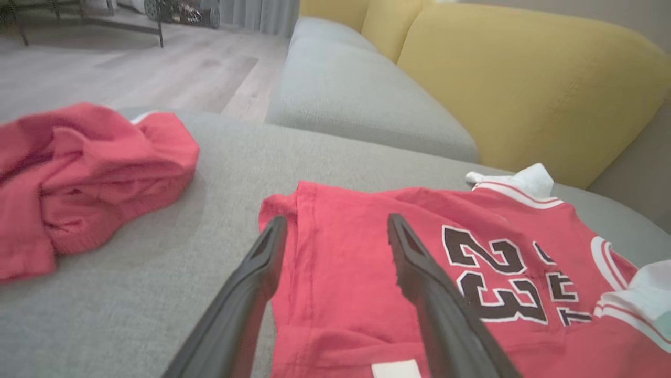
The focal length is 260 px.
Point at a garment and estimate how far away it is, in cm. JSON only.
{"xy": [96, 168], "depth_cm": 15.5}
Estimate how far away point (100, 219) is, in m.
0.173
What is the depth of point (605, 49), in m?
0.496
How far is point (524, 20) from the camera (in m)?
0.686
